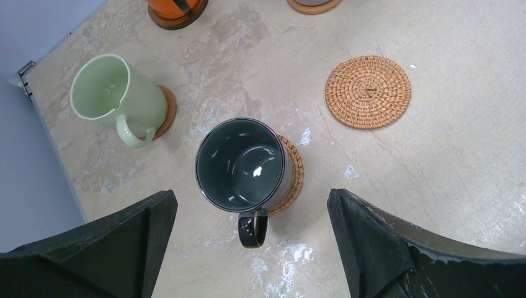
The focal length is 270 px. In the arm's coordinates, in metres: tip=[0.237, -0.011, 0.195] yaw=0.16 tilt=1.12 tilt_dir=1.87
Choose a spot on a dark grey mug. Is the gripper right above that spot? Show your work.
Dark grey mug: at (244, 164)
Spot straight below the gripper: (302, 212)
Offset right in the picture ~ -0.068 m
Offset up in the picture ~ 0.059 m
Picture right, in the arm's axes = (cos(yaw), sin(yaw)) = (cos(0.16), sin(0.16)) = (0.987, 0.159)
Picture up, in the arm's axes = (-sin(yaw), cos(yaw)) = (-0.159, 0.987)
Move = offset right * picture right + offset up * picture up = -0.068 * (0.987, 0.159) + 0.059 * (-0.159, 0.987) = (-0.076, 0.047) m
New position = tip + move = (0.237, -0.011) + (-0.076, 0.047) = (0.161, 0.036) m
Length of the move = sqrt((-0.076)**2 + 0.047**2) = 0.089 m
Lined up (within 0.02 m)? 0.089 >= 0.02, so no
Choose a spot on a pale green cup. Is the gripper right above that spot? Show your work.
Pale green cup: at (112, 95)
Spot straight below the gripper: (302, 212)
Offset right in the picture ~ -0.252 m
Offset up in the picture ~ 0.157 m
Picture right, in the arm's axes = (cos(yaw), sin(yaw)) = (cos(0.16), sin(0.16)) = (0.987, 0.159)
Picture up, in the arm's axes = (-sin(yaw), cos(yaw)) = (-0.159, 0.987)
Move = offset right * picture right + offset up * picture up = -0.252 * (0.987, 0.159) + 0.157 * (-0.159, 0.987) = (-0.274, 0.115) m
New position = tip + move = (0.237, -0.011) + (-0.274, 0.115) = (-0.037, 0.104) m
Length of the move = sqrt((-0.274)**2 + 0.115**2) = 0.297 m
Lined up (within 0.02 m)? 0.297 >= 0.02, so no
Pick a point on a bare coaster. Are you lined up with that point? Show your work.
Bare coaster: at (368, 87)
Spot straight below the gripper: (302, 212)
Offset right in the picture ~ 0.088 m
Offset up in the picture ~ 0.148 m
Picture right, in the arm's axes = (cos(yaw), sin(yaw)) = (cos(0.16), sin(0.16)) = (0.987, 0.159)
Picture up, in the arm's axes = (-sin(yaw), cos(yaw)) = (-0.159, 0.987)
Move = offset right * picture right + offset up * picture up = 0.088 * (0.987, 0.159) + 0.148 * (-0.159, 0.987) = (0.063, 0.160) m
New position = tip + move = (0.237, -0.011) + (0.063, 0.160) = (0.300, 0.149) m
Length of the move = sqrt(0.063**2 + 0.160**2) = 0.172 m
Lined up (within 0.02 m)? 0.172 >= 0.02, so no
